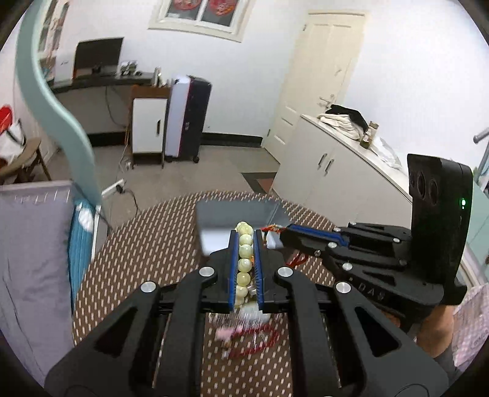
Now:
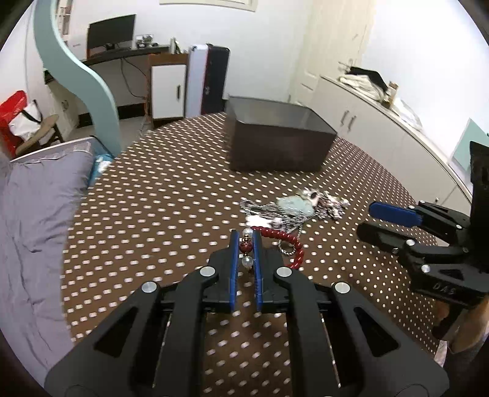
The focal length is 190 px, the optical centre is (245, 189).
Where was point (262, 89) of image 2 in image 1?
[242, 123]
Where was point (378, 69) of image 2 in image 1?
[360, 107]
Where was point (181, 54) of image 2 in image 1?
[163, 87]
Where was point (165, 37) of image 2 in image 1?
[151, 62]
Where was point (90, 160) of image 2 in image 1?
[70, 209]
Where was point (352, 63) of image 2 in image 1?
[333, 100]
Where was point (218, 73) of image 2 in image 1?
[198, 109]
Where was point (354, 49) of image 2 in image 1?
[337, 84]
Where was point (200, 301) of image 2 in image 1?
on the gripper
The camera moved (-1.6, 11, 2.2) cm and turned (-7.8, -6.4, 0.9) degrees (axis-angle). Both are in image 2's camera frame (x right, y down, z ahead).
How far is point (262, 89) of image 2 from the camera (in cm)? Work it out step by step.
Match in image 1: (242, 123)
Lens distortion: too large to triangulate
Depth by eye ≈ 212.2 cm
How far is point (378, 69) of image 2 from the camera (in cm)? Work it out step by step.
Match in image 1: (360, 107)
Lens distortion: too large to triangulate
Depth by eye ≈ 101.0 cm
